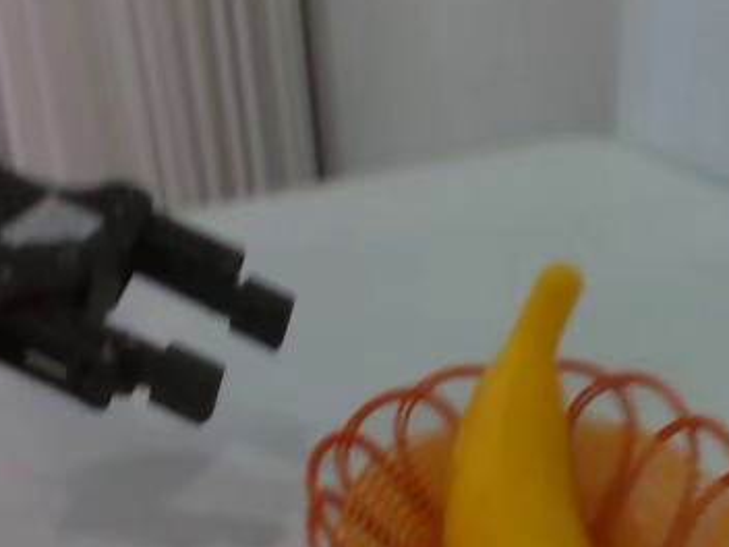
Guess how far the spot at (516,212) is from the lens. Roughly is fine. Don't use digits.
=> sixty-six centimetres
Distance from camera: which is greater, the spot at (139,436) or the spot at (131,112)?
=> the spot at (131,112)
Quick one: depth of the spot at (645,289)? Roughly is fine. Don't use digits.
=> fifty-five centimetres
